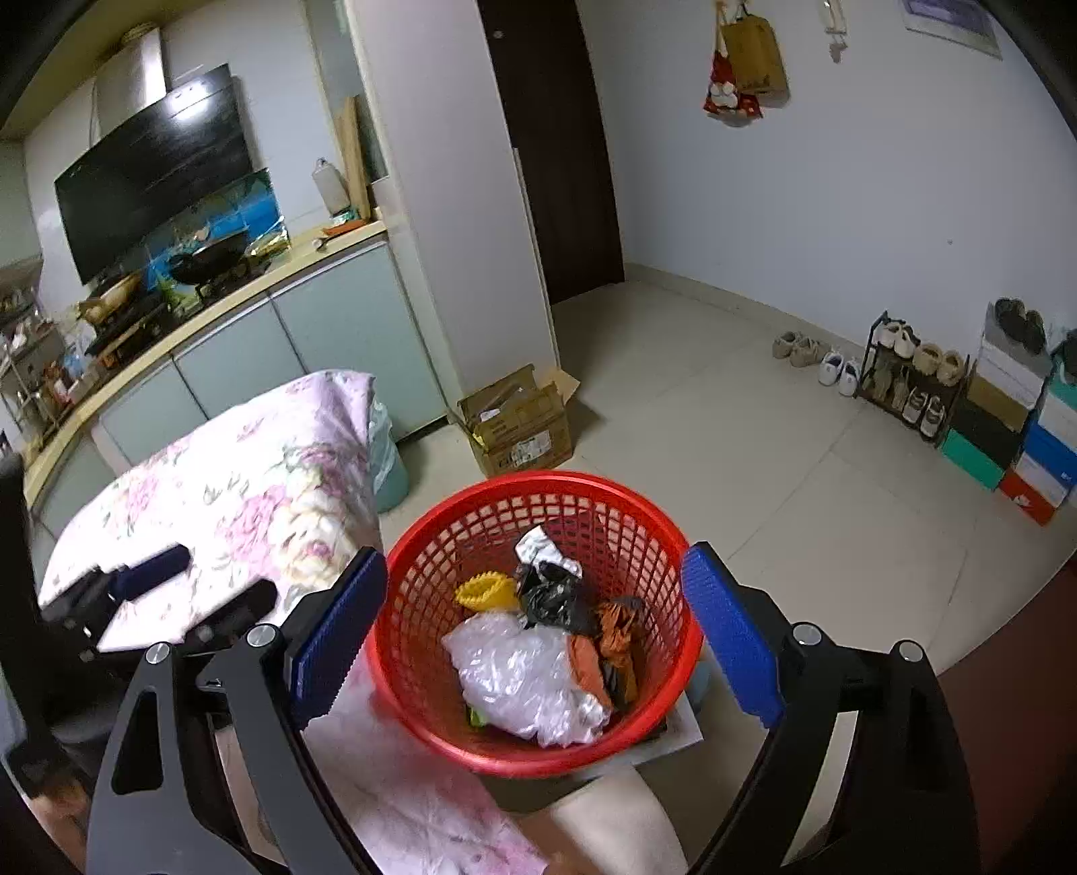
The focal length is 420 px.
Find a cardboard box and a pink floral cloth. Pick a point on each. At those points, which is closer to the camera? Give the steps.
Cardboard box: pixel (513, 423), depth ≈ 109.7 cm
Pink floral cloth: pixel (267, 490), depth ≈ 32.2 cm
Depths: 32.2 < 109.7
Closer to the camera: pink floral cloth
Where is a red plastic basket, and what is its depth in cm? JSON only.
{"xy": [626, 545], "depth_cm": 29.1}
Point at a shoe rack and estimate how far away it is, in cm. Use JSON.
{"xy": [873, 353], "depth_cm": 112.8}
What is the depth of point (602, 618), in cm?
26.8
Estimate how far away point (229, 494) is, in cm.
33.0
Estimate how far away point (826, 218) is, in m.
1.126
